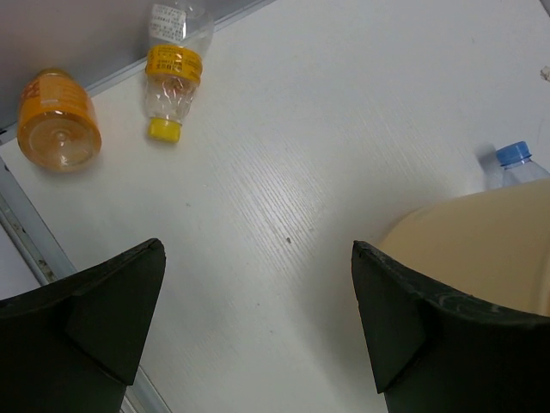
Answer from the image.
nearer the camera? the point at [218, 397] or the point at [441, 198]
The point at [218, 397].
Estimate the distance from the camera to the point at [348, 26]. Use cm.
42 cm.
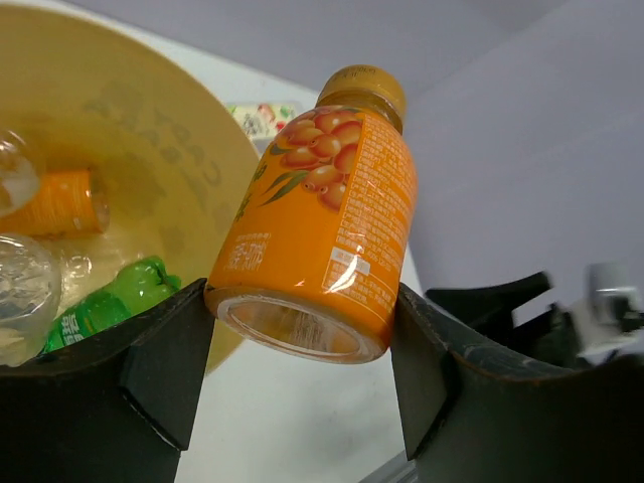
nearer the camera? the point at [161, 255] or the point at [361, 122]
The point at [361, 122].
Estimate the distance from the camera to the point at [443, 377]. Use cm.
8 cm.
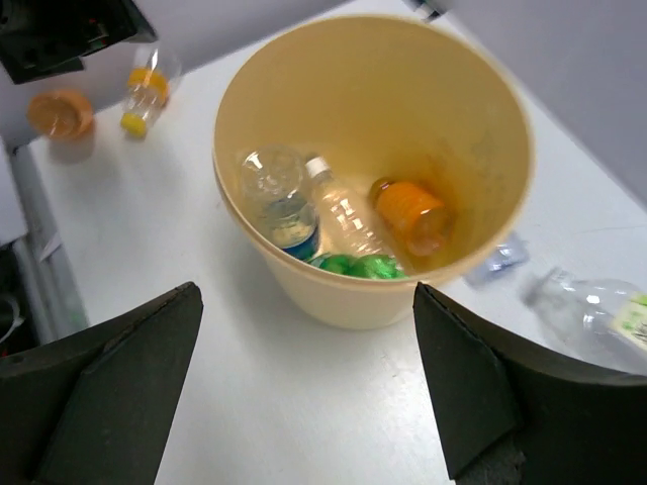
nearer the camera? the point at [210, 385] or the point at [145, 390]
The point at [145, 390].
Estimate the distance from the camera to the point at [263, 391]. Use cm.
45 cm.
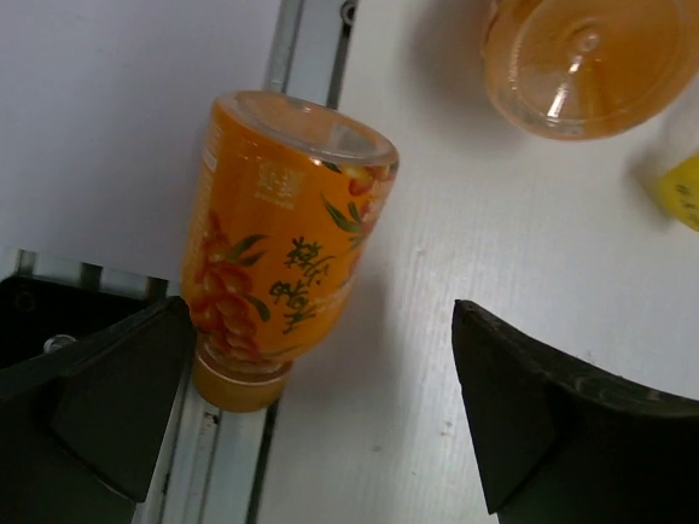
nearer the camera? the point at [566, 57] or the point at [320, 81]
The point at [566, 57].
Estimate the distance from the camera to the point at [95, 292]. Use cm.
20 cm.
